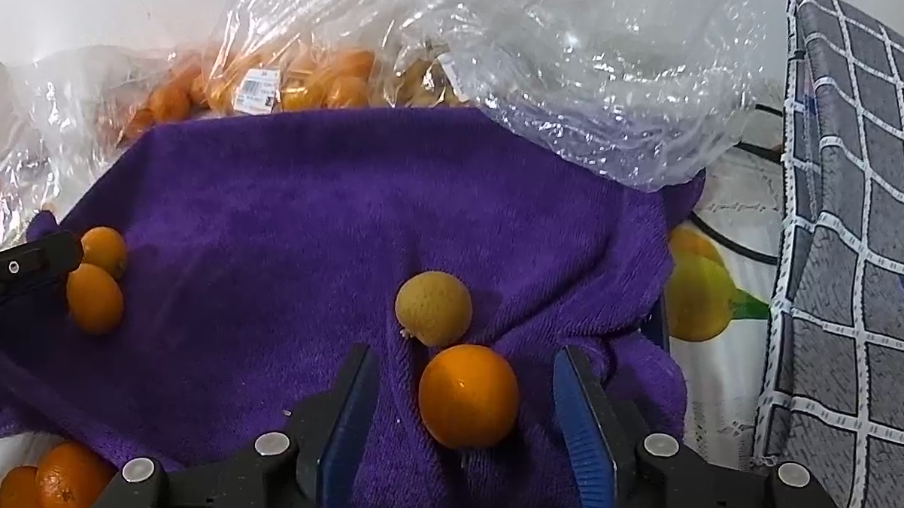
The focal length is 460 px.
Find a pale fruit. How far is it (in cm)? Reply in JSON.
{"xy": [433, 309], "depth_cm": 15.9}
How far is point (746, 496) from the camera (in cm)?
6.2
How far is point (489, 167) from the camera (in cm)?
23.2
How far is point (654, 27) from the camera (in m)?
0.199
